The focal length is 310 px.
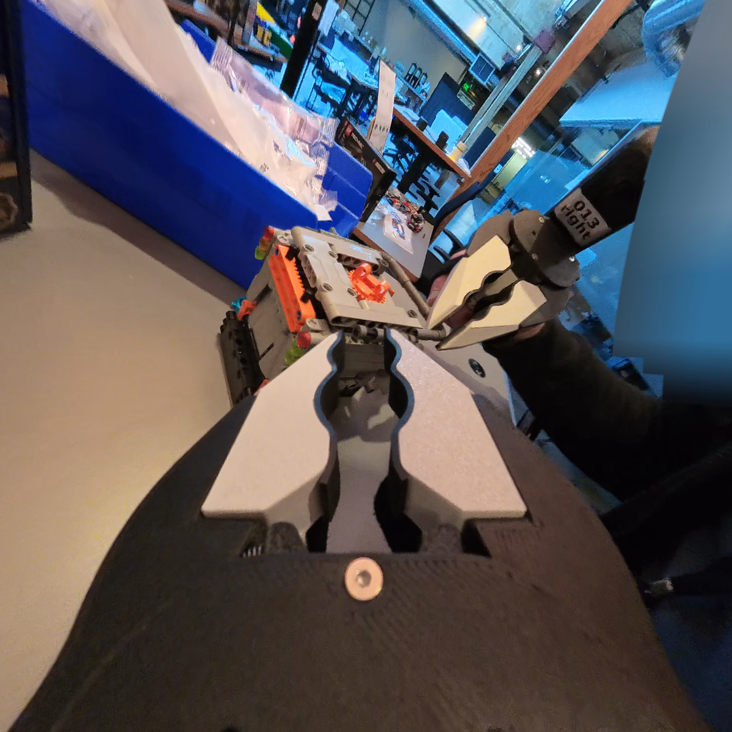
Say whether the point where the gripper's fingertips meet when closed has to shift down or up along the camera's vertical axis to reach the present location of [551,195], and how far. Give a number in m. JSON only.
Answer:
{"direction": "up", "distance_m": 2.496}

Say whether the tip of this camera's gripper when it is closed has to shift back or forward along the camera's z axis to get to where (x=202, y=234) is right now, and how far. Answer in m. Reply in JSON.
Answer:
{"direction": "forward", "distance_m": 0.102}

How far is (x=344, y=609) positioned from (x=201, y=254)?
293mm

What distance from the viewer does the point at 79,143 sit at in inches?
8.94

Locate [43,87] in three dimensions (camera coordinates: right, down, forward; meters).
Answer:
(-0.218, -0.187, 0.207)

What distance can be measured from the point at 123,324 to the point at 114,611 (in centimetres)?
20.3

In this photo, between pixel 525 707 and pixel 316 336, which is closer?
pixel 525 707

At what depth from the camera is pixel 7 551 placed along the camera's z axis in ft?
0.397

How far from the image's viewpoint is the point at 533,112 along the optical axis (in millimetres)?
2914

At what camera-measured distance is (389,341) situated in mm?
123

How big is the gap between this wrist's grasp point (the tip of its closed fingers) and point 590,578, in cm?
11.8

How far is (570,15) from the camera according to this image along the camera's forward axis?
14.210 ft

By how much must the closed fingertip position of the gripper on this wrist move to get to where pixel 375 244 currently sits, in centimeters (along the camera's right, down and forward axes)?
(4.4, -55.6, 129.5)

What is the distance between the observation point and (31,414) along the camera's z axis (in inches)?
5.86

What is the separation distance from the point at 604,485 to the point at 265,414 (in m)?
0.467

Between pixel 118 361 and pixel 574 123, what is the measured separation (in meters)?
6.863

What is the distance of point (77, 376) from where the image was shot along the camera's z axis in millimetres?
169

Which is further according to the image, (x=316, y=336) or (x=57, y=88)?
(x=57, y=88)

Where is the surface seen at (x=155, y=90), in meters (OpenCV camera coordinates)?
(-0.138, -0.181, 0.201)

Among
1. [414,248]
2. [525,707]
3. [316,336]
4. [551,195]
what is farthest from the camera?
[551,195]

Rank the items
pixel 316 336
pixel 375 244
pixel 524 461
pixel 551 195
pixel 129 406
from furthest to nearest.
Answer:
pixel 551 195, pixel 375 244, pixel 129 406, pixel 316 336, pixel 524 461

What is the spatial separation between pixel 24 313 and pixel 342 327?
0.591 feet

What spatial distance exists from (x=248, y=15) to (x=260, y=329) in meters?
3.156

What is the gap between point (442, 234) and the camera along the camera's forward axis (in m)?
3.403

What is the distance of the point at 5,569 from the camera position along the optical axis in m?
0.118

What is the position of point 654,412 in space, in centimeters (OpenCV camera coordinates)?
(33.7, 5.4, 35.9)

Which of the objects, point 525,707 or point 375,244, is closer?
point 525,707
